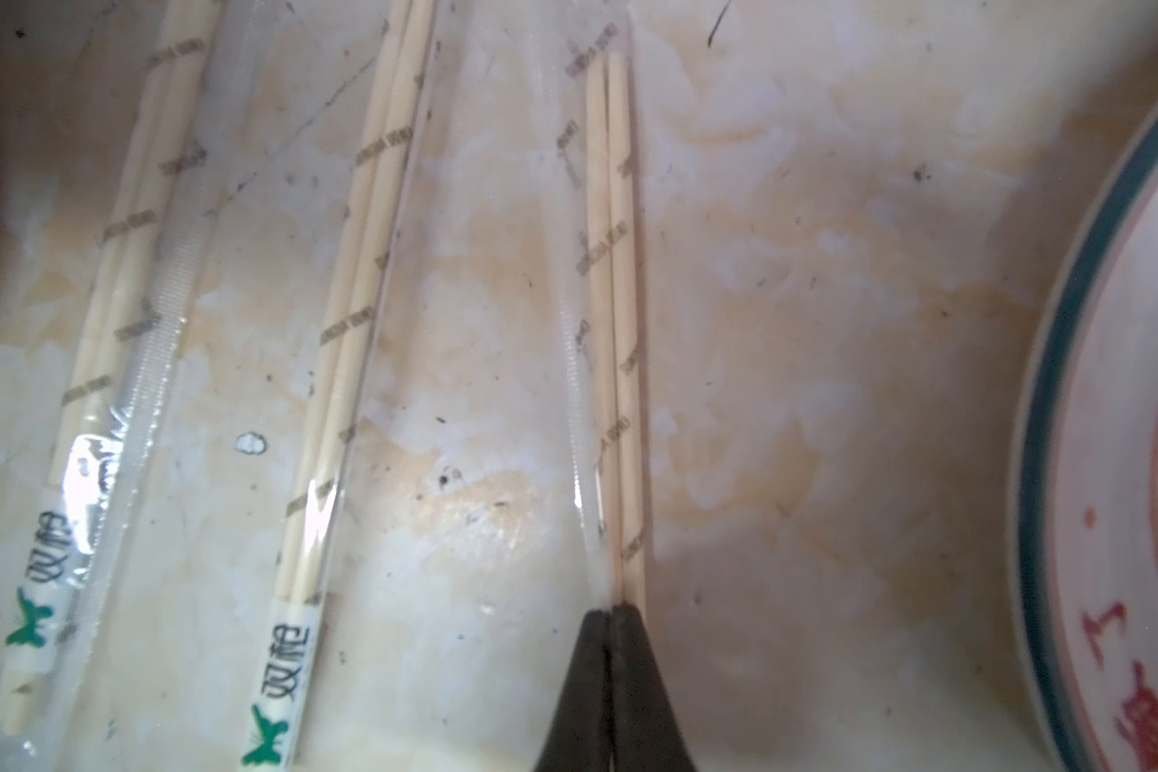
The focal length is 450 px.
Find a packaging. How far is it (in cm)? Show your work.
Pixel: (583, 104)
Opposite edges: (558, 308), (638, 304)
Size in the image = sqrt((638 - 558)^2 + (308 - 304)^2) = 80 px
True size: about 1.7 cm
Depth = focal length * true size / size in the image = 450 * 1.7 / 80 = 9.6 cm
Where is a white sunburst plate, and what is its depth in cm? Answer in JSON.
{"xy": [1129, 430], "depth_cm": 7.8}
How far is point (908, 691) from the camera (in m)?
0.099
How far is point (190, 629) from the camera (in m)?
0.104
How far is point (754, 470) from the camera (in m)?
0.098
